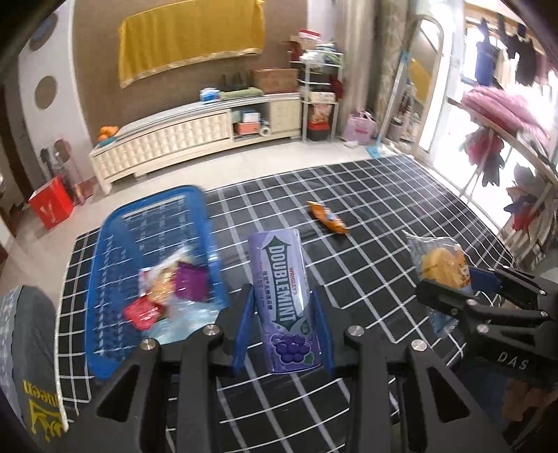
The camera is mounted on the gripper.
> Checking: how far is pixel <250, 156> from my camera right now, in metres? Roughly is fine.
1.55 m.
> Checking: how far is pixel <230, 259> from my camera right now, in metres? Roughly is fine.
0.37 m.
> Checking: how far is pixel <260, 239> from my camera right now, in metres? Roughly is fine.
0.12 m.
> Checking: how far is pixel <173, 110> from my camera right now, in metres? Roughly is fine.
1.29 m.
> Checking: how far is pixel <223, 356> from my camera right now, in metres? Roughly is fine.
0.07 m.
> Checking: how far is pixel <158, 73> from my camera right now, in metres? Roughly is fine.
1.13 m.
